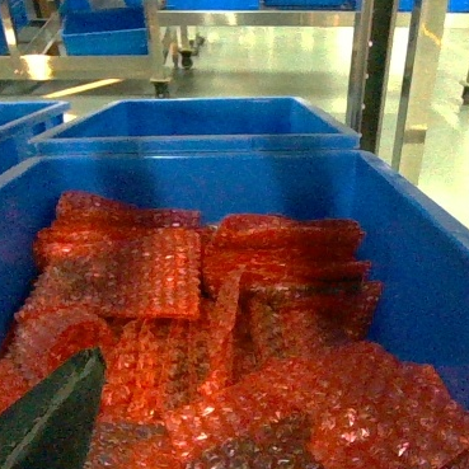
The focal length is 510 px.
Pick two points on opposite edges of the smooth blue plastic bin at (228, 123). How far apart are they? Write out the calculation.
Physical span ≈ 35.1 cm
Edges: (56, 127), (338, 122)
Span in pixels = √((338 − 56)² + (127 − 122)²) = 282 px
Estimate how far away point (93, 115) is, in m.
0.749
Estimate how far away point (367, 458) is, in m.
0.241
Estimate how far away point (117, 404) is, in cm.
28.8
